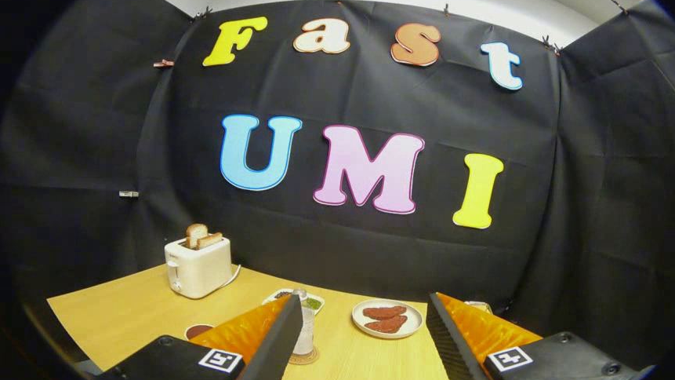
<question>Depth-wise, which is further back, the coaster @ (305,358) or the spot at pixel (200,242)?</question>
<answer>The spot at pixel (200,242).</answer>
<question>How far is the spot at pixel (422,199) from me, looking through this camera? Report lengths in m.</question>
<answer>0.819 m.</answer>
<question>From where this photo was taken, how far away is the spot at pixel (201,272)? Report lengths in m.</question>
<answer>0.612 m.</answer>
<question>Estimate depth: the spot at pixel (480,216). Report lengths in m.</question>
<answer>0.795 m.</answer>
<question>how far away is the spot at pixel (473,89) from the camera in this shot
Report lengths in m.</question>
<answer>0.790 m.</answer>
